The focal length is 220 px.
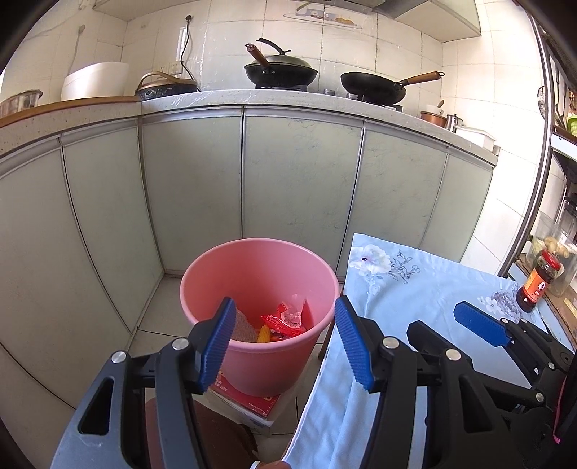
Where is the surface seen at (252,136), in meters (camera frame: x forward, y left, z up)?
(0.639, 0.109, 0.342)

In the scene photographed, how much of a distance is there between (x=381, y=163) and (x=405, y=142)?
12.8 centimetres

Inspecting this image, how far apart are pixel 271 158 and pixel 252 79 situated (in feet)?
1.48

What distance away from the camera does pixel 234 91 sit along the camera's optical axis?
0.54m

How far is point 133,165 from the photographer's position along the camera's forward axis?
58.7cm

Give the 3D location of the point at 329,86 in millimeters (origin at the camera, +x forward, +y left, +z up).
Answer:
(991, -235, 884)

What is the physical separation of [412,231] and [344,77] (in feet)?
2.47

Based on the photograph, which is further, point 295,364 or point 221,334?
point 295,364

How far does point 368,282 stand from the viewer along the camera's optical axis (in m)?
0.32

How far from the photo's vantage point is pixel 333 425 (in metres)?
0.15

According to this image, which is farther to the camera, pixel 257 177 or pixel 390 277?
pixel 257 177

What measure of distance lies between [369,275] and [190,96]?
698mm

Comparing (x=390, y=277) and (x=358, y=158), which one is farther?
(x=358, y=158)

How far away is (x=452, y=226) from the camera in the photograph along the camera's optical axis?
85.8 centimetres

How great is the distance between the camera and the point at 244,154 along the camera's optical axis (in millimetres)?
669

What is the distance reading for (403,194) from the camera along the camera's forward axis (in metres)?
0.77

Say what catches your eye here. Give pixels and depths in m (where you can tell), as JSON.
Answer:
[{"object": "pink bucket", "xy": [249, 267], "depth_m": 0.406}, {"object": "red wrapper", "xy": [287, 319], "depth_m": 0.371}, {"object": "red cap", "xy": [550, 259]}, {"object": "silver foam sheet", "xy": [241, 328], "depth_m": 0.388}, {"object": "metal shelf rack", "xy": [546, 145]}, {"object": "red box", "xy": [249, 399], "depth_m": 0.349}]

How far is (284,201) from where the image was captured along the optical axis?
765 mm
